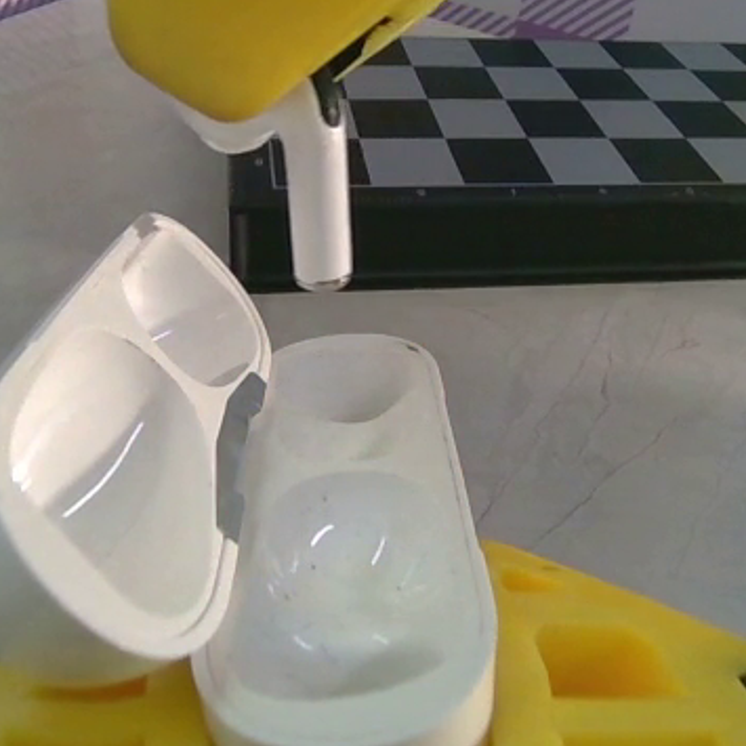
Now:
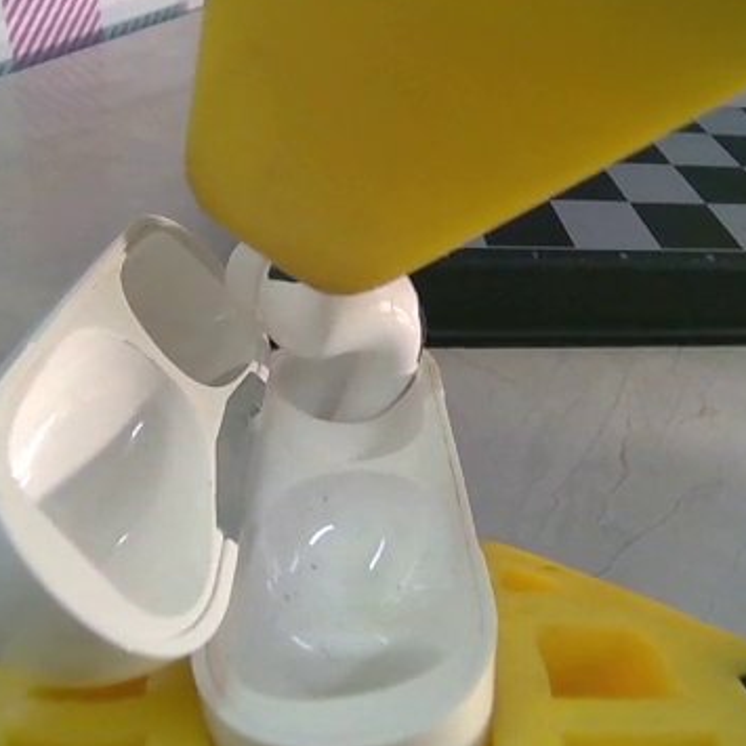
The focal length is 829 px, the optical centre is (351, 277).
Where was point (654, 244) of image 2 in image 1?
[633, 179]
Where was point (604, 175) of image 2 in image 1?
[582, 112]
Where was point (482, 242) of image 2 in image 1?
[459, 180]
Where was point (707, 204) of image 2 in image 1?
[686, 139]
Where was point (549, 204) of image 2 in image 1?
[527, 141]
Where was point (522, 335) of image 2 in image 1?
[502, 273]
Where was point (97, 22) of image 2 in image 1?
out of view
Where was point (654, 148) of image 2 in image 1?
[633, 84]
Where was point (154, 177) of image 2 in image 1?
[127, 128]
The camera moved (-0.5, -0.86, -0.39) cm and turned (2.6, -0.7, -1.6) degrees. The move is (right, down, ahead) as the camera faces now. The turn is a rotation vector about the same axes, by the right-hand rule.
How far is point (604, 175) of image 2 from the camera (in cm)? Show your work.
Same point in image 1: (582, 112)
Lens distortion: small
Without the rotation = (582, 112) rotated by (-2.6, 0.7, 1.6) degrees = (595, 157)
Parallax in y = 157 - 175 = -18 px
Pixels from centre = 157 - 277 = -120 px
Depth = (focal length × move down - pixels from centre × move ahead) / parallax = (829 × (-0.86) - (-120) × (-0.39)) / (-18) = (-712.94 - 46.8) / (-18) = -759.74 / (-18) = 42.2 cm
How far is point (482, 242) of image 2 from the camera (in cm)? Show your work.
Same point in image 1: (459, 180)
Lens distortion: small
Without the rotation = (459, 180) rotated by (-2.6, 0.7, 1.6) degrees = (471, 221)
Parallax in y = 221 - 242 = -21 px
Pixels from centre = 221 - 277 = -56 px
Depth = (focal length × move down - pixels from centre × move ahead) / parallax = (829 × (-0.86) - (-56) × (-0.39)) / (-21) = (-712.94 - 21.84) / (-21) = -734.78 / (-21) = 35.0 cm
